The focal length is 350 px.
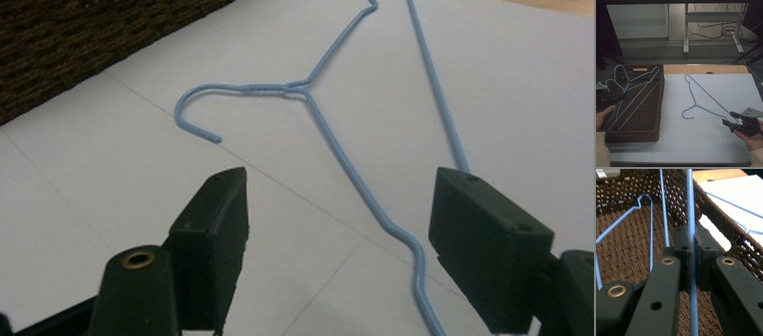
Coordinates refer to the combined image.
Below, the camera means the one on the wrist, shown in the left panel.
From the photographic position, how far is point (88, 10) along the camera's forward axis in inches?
11.83

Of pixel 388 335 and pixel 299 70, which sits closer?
pixel 388 335

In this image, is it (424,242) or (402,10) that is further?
(402,10)

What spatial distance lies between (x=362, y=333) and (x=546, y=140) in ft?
0.55

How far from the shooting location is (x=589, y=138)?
0.21m

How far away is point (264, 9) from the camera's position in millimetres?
379

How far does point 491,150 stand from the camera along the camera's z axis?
213mm

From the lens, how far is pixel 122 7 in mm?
319

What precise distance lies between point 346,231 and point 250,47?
213 mm

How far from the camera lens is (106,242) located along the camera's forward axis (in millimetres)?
200

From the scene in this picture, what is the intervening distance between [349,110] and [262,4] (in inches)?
8.17

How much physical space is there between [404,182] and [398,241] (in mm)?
40

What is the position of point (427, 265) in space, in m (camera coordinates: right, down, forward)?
(0.064, 0.047, 0.168)

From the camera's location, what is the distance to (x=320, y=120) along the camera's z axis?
0.25m

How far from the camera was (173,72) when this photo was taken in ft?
1.03

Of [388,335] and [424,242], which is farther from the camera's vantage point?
[424,242]

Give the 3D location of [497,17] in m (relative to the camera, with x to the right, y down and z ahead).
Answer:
(0.184, -0.138, 0.319)
